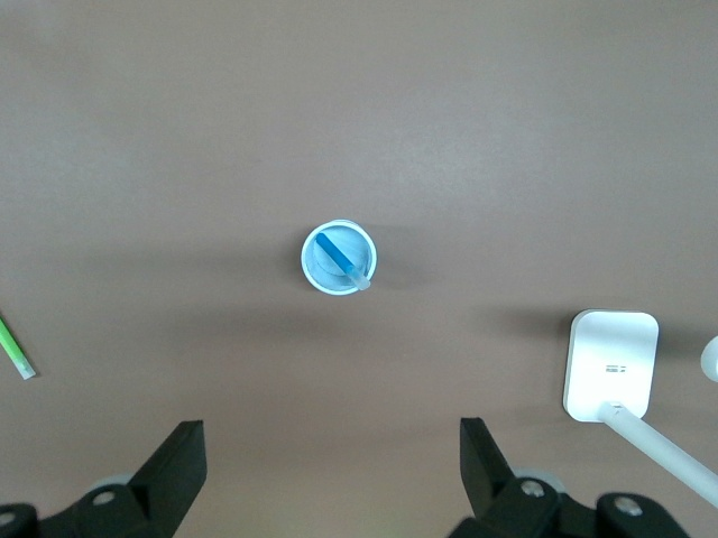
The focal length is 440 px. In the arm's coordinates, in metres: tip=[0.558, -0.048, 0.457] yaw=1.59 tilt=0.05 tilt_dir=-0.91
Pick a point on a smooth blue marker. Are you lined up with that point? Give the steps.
Smooth blue marker: pixel (355, 275)
Going straight down, the gripper lands at: (360, 278)
Gap right in the image ~ -0.007 m
Gap up in the image ~ 0.003 m
Image right, in the arm's axes = (cos(yaw), sin(yaw)) = (cos(1.59), sin(1.59)) = (-0.019, 1.000)
Image up, in the arm's axes = (-sin(yaw), cos(yaw)) = (-1.000, -0.019)
Move = gap right * image right + gap up * image up = -0.007 * (-0.019, 1.000) + 0.003 * (-1.000, -0.019) = (-0.003, -0.007) m
Target = tip + move = (0.558, -0.048) + (-0.003, -0.007) = (0.555, -0.055) m
Length of the move = sqrt((-0.003)**2 + (-0.007)**2) = 0.008 m
Lined up (within 0.02 m)? 0.008 < 0.02, so yes
